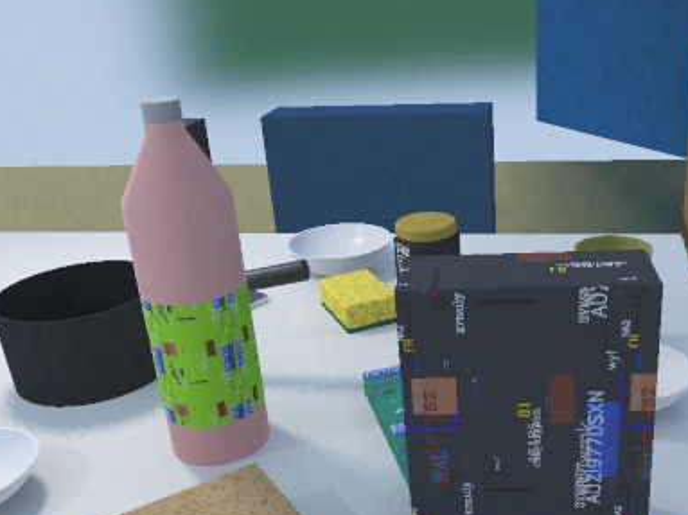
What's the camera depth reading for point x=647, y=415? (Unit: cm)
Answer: Depth: 52.4 centimeters.
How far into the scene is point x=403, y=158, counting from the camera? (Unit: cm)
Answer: About 290.4 centimeters from the camera.
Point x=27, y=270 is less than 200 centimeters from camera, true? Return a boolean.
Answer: True
